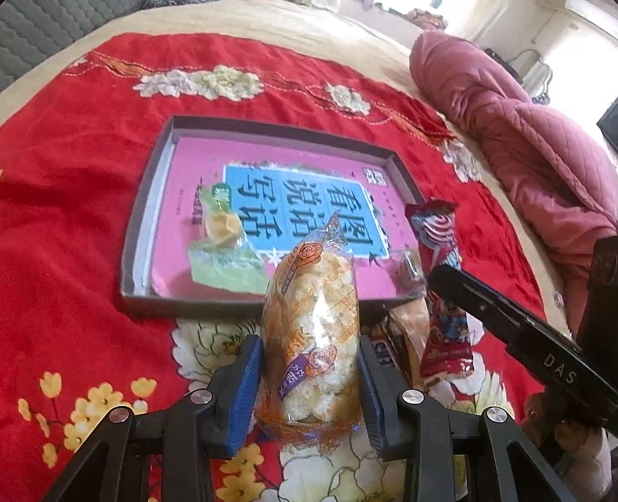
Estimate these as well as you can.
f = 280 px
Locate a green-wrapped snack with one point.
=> (x=224, y=240)
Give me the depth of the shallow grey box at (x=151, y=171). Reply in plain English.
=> About 22.3 cm.
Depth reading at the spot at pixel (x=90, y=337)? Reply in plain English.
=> Estimated at 14.3 cm.
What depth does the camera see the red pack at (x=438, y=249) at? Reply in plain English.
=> The depth is 16.7 cm.
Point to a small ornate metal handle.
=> I don't see a small ornate metal handle.
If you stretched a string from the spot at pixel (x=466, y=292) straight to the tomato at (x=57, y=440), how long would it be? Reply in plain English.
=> I can't answer that: there isn't a tomato in the photo.
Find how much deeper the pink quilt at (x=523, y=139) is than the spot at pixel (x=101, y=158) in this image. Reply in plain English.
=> 32.4 cm more distance.
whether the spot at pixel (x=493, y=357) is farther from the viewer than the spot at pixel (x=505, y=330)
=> Yep.
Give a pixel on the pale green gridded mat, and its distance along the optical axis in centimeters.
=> I can't find the pale green gridded mat in this picture.
